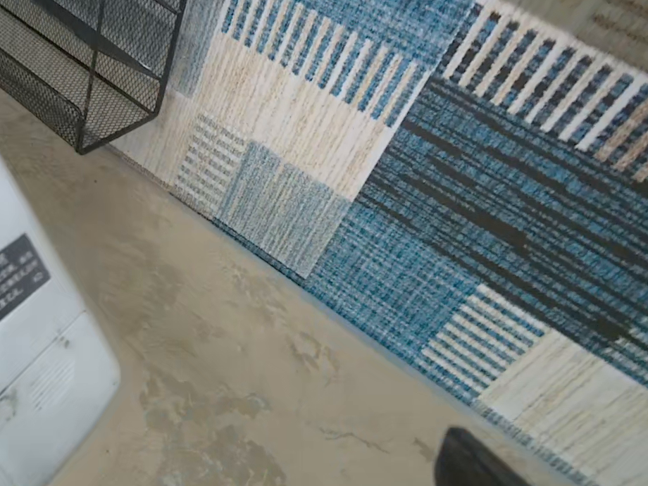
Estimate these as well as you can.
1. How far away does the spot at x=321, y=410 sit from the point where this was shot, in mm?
Close to 453 millimetres.
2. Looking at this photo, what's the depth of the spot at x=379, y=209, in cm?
52.5 centimetres from the camera.
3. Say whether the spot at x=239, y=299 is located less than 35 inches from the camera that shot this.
yep
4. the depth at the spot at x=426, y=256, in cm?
I'd estimate 53.3 centimetres.
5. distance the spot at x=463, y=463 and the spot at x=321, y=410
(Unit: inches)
approx 14.5 inches
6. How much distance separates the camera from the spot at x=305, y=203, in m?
It's 0.544 metres away.
